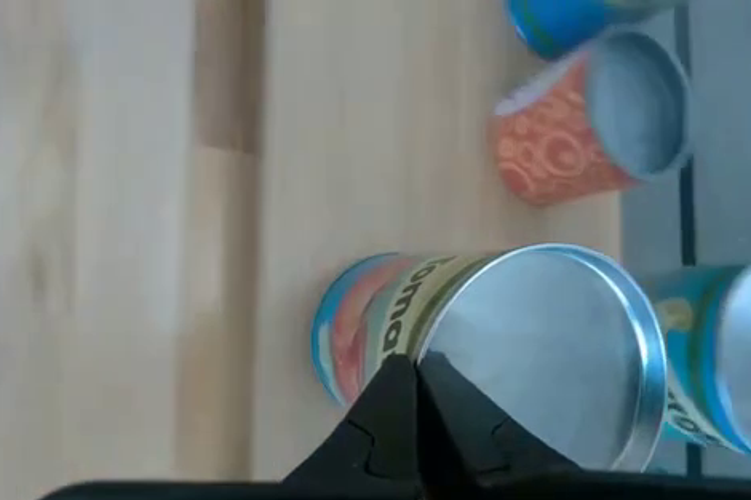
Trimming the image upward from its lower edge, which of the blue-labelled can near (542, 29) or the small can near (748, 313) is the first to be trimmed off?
the small can
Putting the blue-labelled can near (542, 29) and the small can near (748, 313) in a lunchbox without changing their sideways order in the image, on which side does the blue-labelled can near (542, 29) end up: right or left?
left
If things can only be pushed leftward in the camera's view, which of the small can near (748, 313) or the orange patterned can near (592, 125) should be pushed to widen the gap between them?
the orange patterned can
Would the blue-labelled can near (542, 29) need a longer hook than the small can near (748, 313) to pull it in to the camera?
yes
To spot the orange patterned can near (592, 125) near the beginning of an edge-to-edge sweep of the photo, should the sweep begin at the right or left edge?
right
